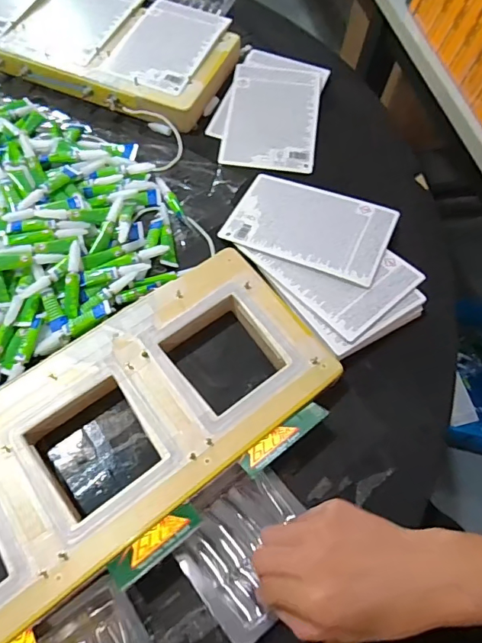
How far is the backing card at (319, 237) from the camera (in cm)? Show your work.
Edge pixels: (239, 202), (385, 251)
Physical size ~ 17.2 cm
Apparent size = sqrt((385 - 239)**2 + (251 - 202)**2) = 154 px
Focal length ~ 470 px
Distance = focal length * physical size / apparent size = 470 * 17.2 / 154 = 52.5 cm
